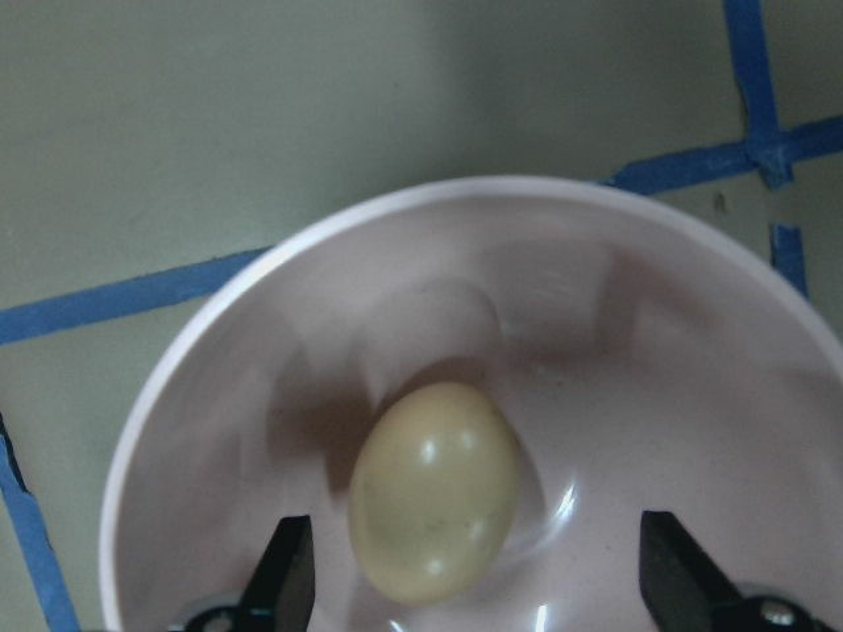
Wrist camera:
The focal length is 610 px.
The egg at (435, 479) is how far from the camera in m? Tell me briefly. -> It's 0.148 m away.
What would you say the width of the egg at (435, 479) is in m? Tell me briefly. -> I'd estimate 0.043 m.
